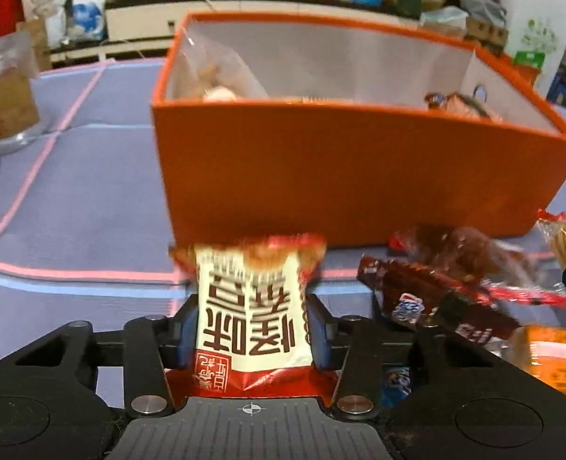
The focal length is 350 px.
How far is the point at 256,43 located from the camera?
26.6cm

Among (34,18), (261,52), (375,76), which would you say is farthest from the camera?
(34,18)

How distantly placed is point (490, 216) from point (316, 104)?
16.1 centimetres

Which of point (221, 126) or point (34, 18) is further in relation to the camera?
point (34, 18)

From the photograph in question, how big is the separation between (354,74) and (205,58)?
0.545ft

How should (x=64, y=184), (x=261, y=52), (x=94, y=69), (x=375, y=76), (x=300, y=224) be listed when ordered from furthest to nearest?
(x=94, y=69) → (x=375, y=76) → (x=261, y=52) → (x=64, y=184) → (x=300, y=224)

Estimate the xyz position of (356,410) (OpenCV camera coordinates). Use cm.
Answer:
(1.5, 3.6, 6.2)

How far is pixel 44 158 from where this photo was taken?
257 mm

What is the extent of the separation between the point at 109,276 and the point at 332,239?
138 mm

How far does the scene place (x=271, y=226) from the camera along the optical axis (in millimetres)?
197

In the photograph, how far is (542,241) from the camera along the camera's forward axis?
0.250 metres

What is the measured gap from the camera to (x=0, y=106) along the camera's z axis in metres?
0.226

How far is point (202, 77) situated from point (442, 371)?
185mm

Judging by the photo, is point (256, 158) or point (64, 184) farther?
point (64, 184)

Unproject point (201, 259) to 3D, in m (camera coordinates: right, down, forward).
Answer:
(-0.034, 0.012, 0.143)

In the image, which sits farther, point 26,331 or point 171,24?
point 171,24

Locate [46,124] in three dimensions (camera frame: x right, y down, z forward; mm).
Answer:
(-240, -108, 286)

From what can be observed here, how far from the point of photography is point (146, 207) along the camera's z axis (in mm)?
230

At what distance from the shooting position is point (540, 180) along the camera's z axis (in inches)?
7.73

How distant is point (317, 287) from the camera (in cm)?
20.2

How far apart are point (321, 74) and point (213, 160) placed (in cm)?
19.0

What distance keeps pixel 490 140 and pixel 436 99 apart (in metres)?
0.129

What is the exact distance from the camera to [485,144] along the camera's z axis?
16.6 cm
